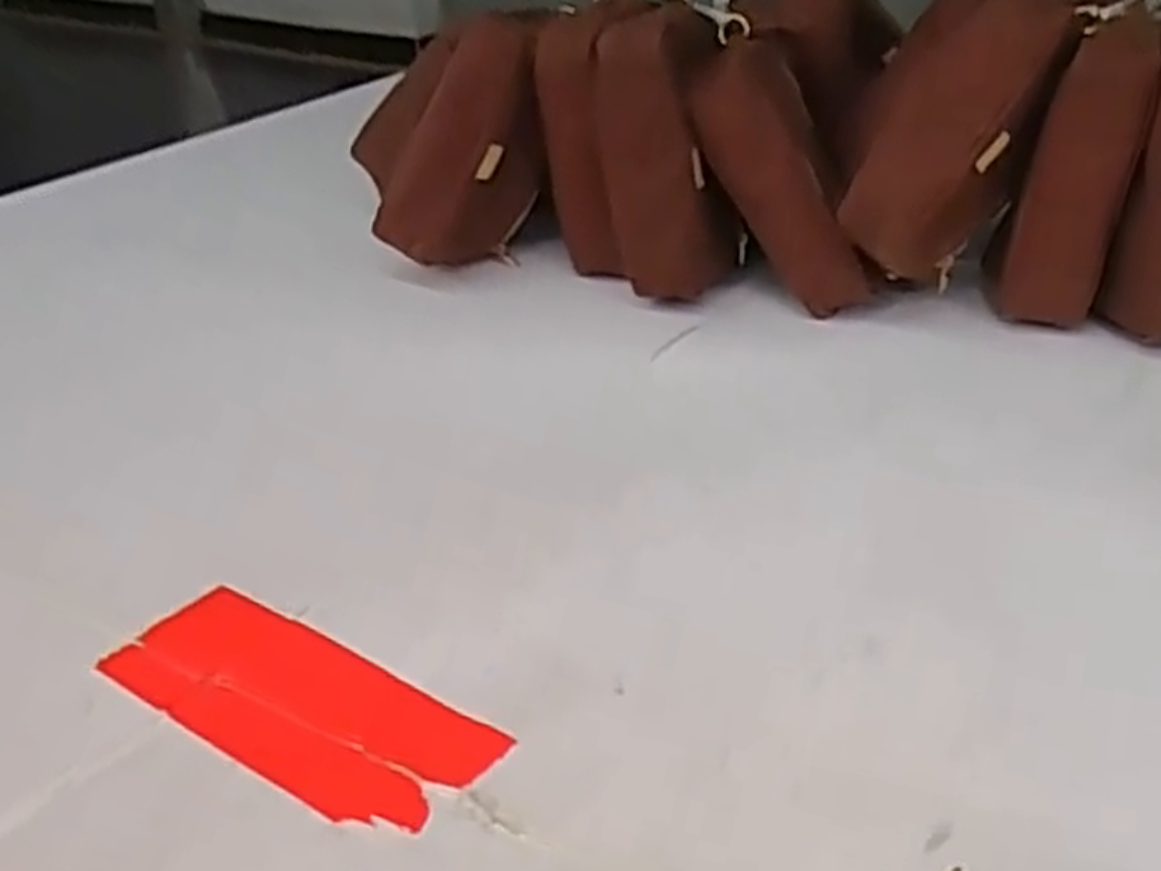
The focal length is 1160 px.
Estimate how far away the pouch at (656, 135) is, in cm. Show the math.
Edges: (652, 8), (686, 301)
True size ≈ 21.3 cm
Apparent size = √((686 - 652)² + (301 - 8)²) = 295 px
Depth = focal length × true size / apparent size = 1160 × 21.3 / 295 = 83.8 cm
